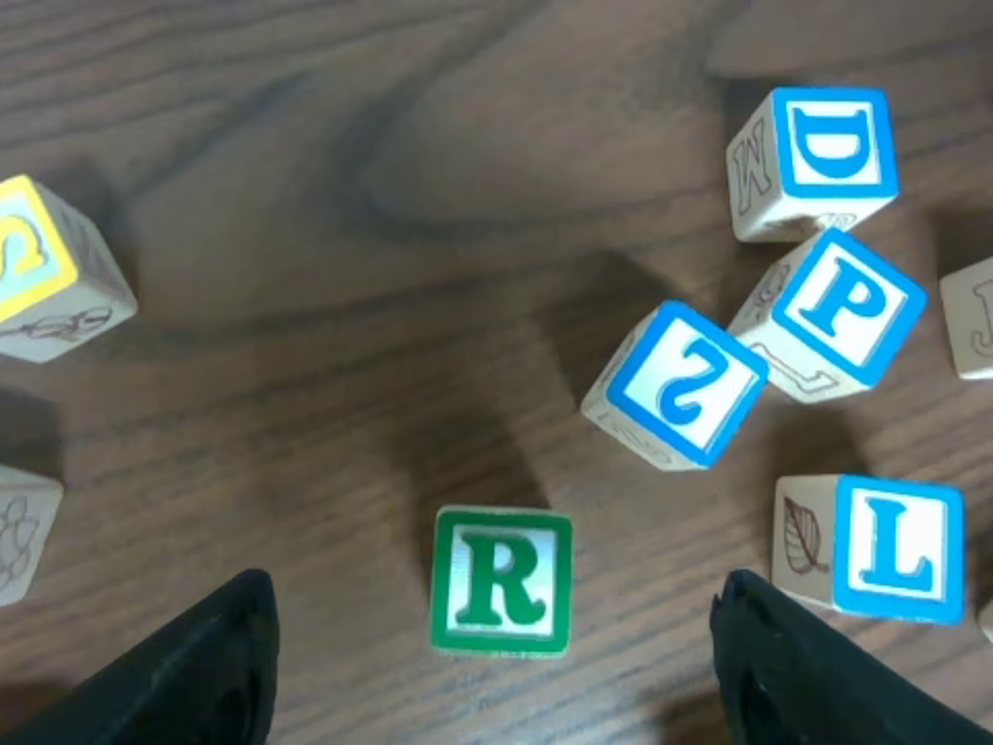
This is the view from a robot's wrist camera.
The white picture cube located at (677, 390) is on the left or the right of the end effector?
right
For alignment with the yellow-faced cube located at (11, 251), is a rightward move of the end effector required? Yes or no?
no
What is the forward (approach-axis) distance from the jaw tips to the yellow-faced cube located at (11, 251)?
about 7.7 cm
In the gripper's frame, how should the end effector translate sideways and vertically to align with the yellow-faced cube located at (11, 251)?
left by 10.8 cm and up by 3.1 cm
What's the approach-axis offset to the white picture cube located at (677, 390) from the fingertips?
about 6.6 cm
